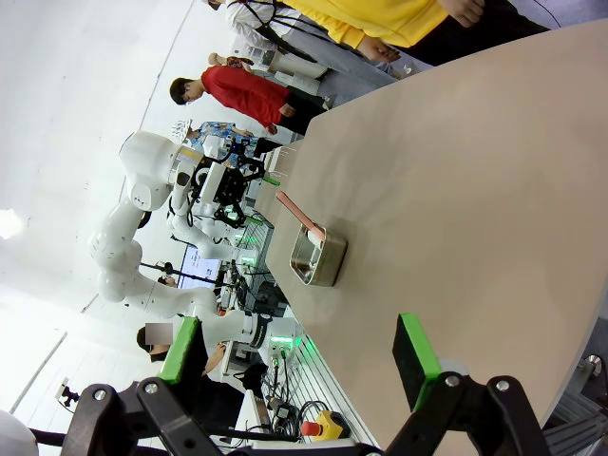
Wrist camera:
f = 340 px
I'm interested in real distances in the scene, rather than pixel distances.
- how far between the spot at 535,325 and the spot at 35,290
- Estimated: 562.4 centimeters.
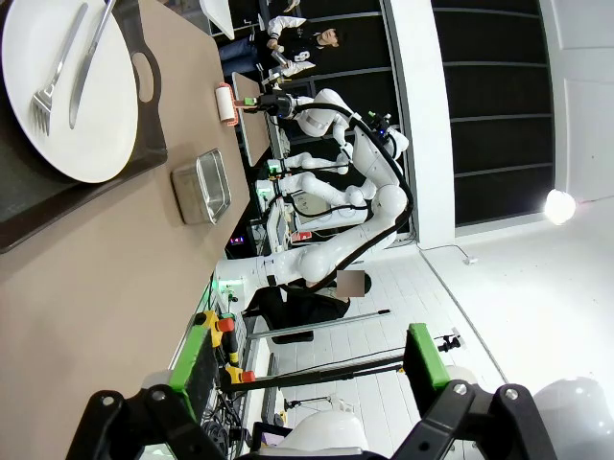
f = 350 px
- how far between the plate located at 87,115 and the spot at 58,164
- Estimated: 10.1 centimeters.
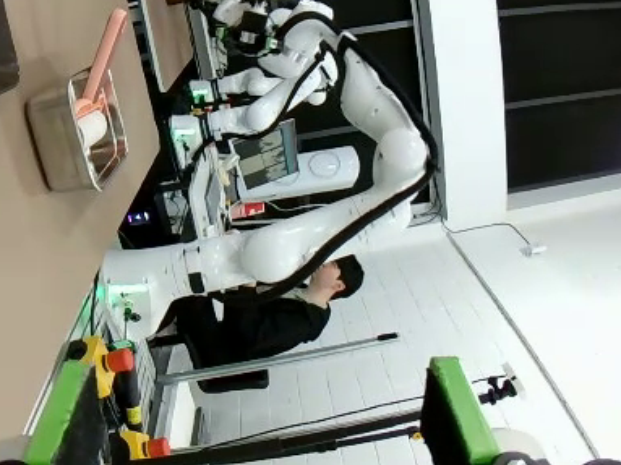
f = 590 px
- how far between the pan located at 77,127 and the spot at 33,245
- Estimated: 12.5 centimeters.
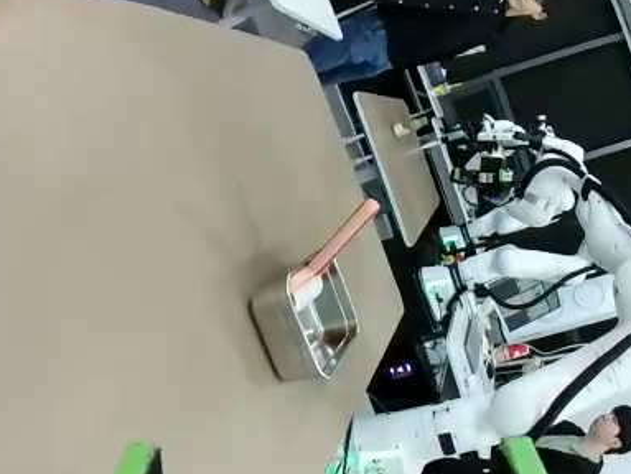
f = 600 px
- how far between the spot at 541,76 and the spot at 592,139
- Estimated: 66.4 centimeters.
